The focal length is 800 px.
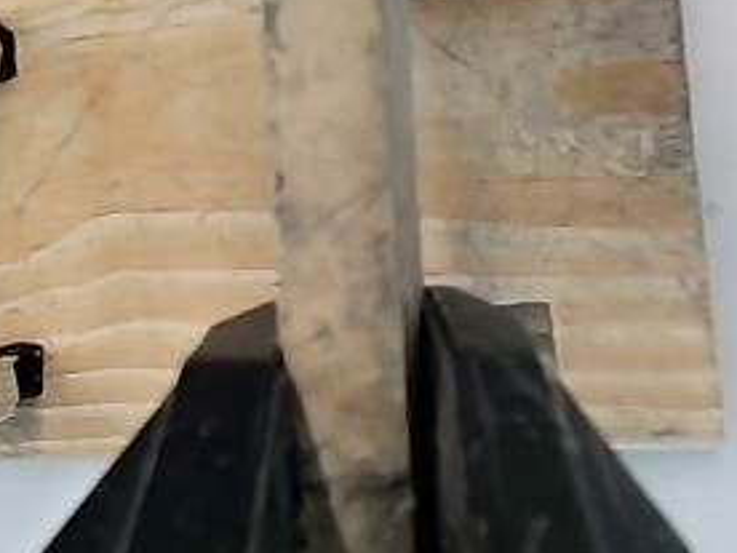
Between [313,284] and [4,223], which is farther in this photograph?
[4,223]

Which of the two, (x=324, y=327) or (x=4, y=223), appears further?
(x=4, y=223)

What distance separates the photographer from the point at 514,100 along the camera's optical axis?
150mm

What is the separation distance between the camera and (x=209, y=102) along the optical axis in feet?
0.568

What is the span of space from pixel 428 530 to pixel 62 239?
0.141 meters

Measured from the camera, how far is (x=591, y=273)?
0.149 meters

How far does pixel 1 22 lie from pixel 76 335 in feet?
0.262

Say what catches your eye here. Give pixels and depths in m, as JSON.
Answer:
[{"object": "crossbar", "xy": [340, 17], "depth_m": 0.073}]

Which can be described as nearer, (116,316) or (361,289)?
(361,289)

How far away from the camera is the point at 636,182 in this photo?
0.484 ft

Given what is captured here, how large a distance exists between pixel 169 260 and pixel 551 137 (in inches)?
3.29

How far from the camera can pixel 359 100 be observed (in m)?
0.073

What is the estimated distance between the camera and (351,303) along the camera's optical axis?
0.074m

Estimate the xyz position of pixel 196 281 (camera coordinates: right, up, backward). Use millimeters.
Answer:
(-36, -1, -166)

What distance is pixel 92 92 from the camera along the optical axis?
185mm

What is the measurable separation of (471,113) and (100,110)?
89mm

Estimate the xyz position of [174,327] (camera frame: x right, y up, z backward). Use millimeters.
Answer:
(-41, -11, -169)

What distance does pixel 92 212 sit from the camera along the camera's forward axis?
0.608 ft
